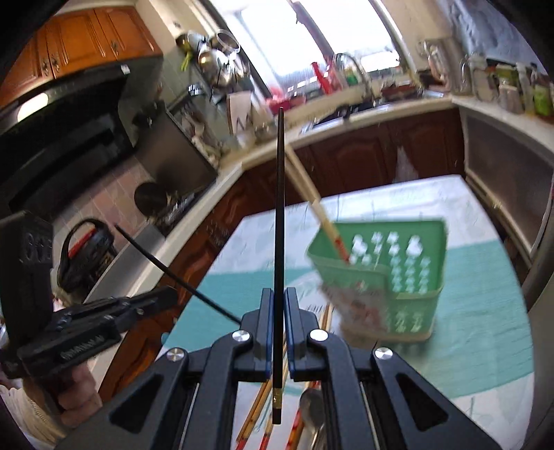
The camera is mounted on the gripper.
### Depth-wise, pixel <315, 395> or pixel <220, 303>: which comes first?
pixel <315, 395>

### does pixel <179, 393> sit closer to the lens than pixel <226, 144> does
yes

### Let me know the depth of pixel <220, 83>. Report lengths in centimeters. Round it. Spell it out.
ninety-two centimetres

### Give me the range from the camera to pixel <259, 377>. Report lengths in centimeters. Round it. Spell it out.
eight centimetres

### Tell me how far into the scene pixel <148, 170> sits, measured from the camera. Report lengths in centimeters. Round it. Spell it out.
one hundred four centimetres

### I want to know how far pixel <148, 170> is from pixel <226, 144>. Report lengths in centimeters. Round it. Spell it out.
fifty centimetres

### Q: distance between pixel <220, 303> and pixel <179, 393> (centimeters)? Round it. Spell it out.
thirty-nine centimetres

